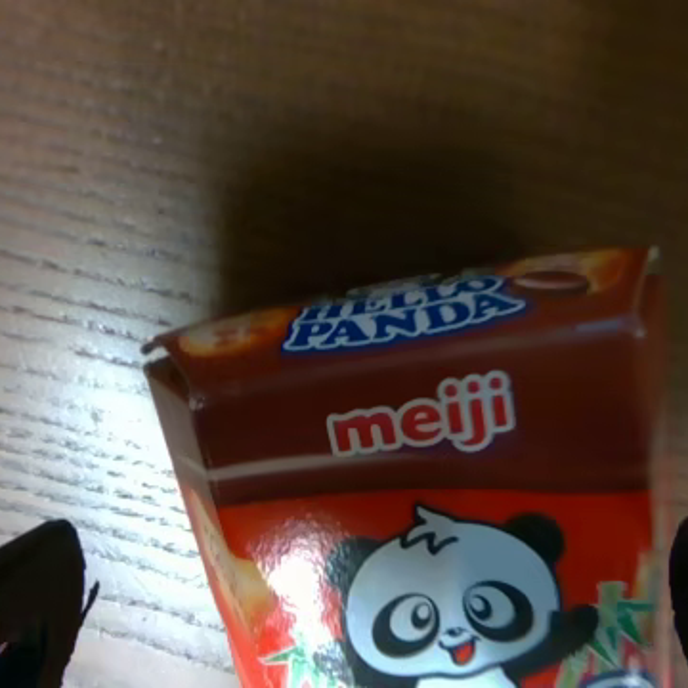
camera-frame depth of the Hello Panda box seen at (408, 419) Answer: Somewhere near 0.081 meters.
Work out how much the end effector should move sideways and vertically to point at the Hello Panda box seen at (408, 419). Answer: Adjust 0.006 meters to the right and 0.028 meters up.
